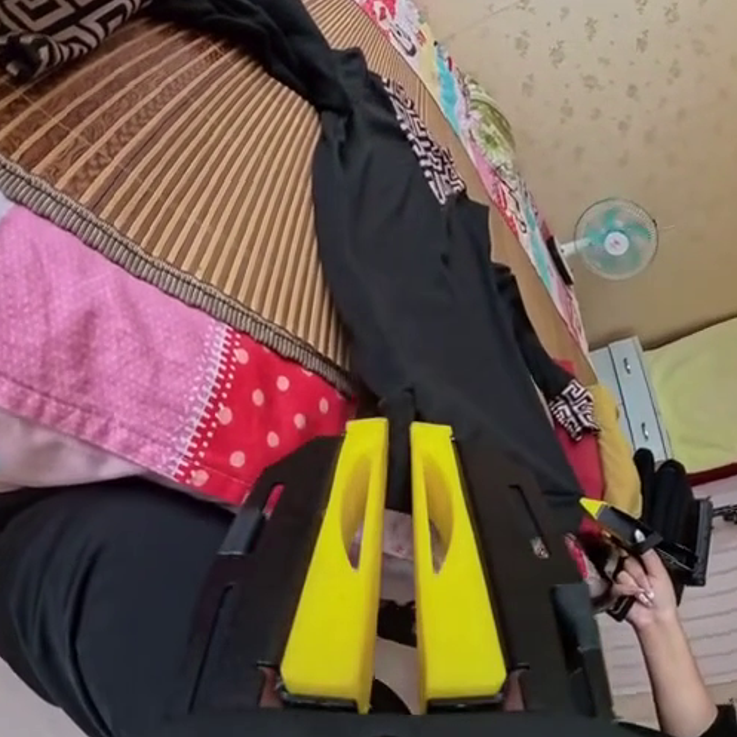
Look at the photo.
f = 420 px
Question: Find the mat and give the pixel.
Answer: x=132, y=137

Question: Tell me how far into the scene the surface at x=116, y=282 sits, measured from the camera.
Answer: 7.0 in

